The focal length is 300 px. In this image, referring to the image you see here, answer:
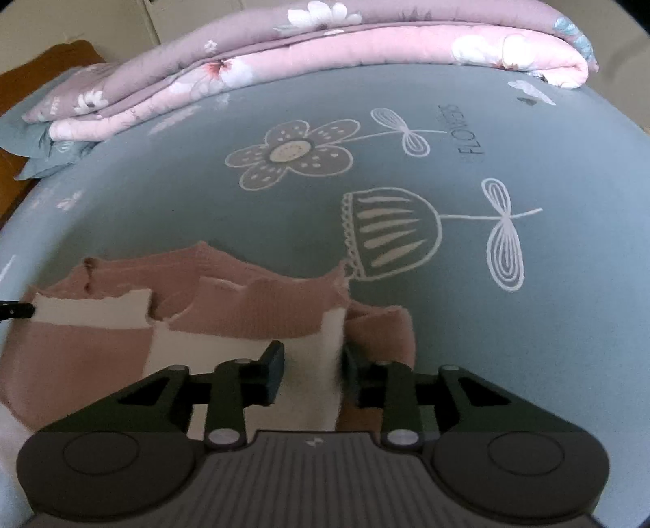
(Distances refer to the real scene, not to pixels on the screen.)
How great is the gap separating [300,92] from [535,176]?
0.422 meters

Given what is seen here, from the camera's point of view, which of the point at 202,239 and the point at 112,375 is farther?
the point at 202,239

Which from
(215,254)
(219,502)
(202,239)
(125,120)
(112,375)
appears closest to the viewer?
(219,502)

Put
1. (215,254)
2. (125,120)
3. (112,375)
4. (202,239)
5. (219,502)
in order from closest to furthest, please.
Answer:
(219,502) → (112,375) → (215,254) → (202,239) → (125,120)

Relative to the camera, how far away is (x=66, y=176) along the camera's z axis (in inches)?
25.59

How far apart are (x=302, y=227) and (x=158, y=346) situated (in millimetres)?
143

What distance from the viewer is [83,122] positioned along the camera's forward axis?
0.671 metres

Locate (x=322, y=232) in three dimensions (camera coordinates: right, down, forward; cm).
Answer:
(0.6, -3.8, 23.5)

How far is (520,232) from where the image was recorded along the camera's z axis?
191 mm

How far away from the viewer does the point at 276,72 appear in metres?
0.555

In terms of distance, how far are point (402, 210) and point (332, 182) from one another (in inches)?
3.06

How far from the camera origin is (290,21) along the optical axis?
466mm

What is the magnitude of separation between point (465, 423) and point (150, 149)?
0.632 metres

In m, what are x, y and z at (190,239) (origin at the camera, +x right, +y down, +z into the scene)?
(-0.120, -0.041, 0.271)

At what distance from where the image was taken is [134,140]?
58.8cm

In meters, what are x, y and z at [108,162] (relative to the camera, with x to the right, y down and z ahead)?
(-0.486, -0.279, 0.548)

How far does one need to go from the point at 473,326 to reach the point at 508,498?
14.1 centimetres

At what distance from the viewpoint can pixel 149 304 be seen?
0.197 metres

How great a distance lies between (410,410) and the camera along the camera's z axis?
0.066m

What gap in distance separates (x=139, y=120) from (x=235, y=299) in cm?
83.7

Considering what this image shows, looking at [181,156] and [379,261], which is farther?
[181,156]

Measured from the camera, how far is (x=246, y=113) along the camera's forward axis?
18.20 inches

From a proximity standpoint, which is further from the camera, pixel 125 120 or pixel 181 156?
pixel 125 120
